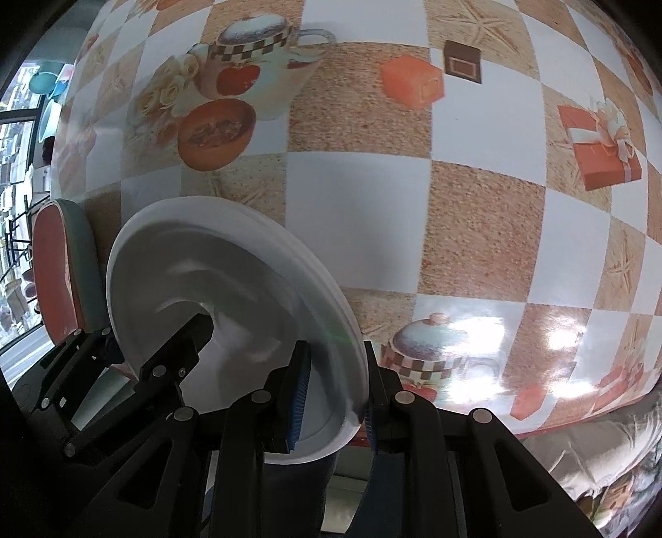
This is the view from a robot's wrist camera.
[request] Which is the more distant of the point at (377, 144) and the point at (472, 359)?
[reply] My answer is the point at (472, 359).
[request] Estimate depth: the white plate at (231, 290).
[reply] Around 11.8 cm.
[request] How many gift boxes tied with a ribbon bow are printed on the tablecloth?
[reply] One
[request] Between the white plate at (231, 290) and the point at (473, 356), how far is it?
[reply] Around 12.9 cm, point to point.
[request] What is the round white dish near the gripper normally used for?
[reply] Holding or serving food
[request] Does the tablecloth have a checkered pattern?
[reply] Yes, it does
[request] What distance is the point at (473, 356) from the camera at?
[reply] The depth is 11.9 cm.
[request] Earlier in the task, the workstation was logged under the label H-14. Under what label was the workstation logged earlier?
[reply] H-14
